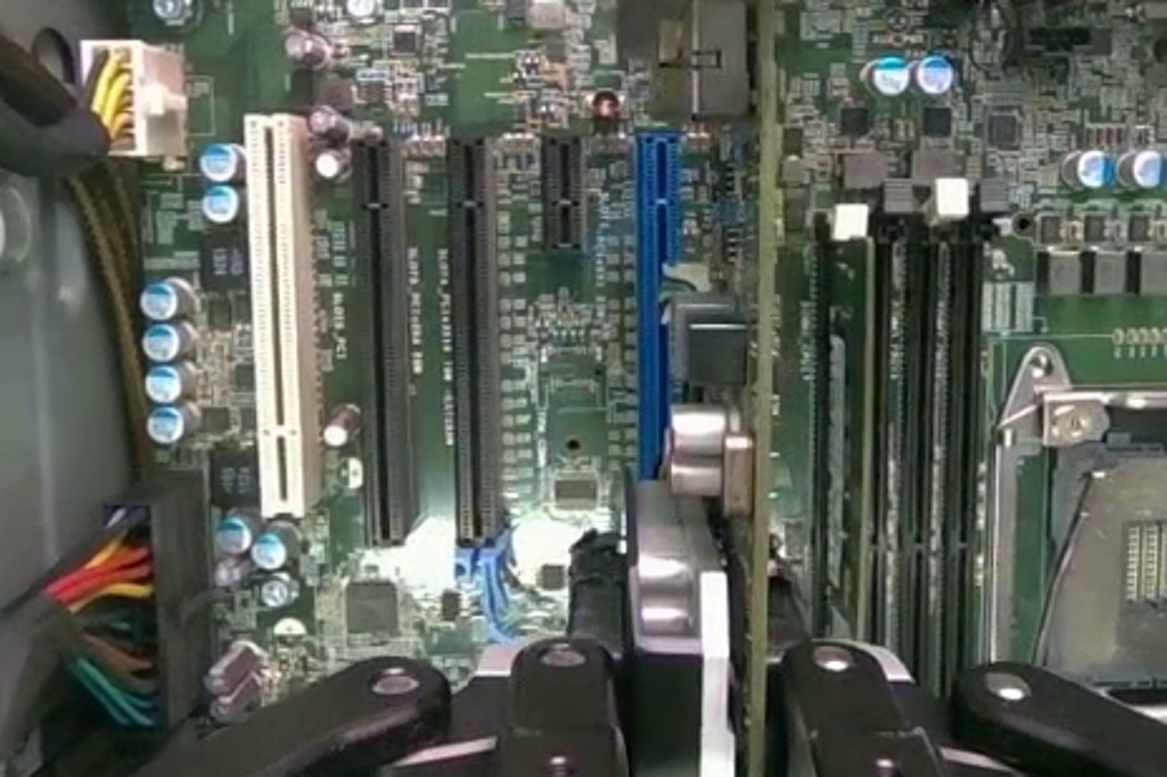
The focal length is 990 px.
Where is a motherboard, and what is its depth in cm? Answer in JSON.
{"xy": [1062, 187], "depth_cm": 22.3}
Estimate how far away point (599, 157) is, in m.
0.22
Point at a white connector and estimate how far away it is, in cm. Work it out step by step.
Location: (272, 137)
Endpoints: (275, 117), (293, 513)
Apparent span = sqrt((293 - 275)^2 + (513 - 117)^2) = 396 px
Actual span: about 8.4 cm
Distance = focal length * actual span / apparent span = 990 * 8.4 / 396 = 21.0 cm
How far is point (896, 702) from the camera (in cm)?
9.9
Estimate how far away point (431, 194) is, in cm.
22.0
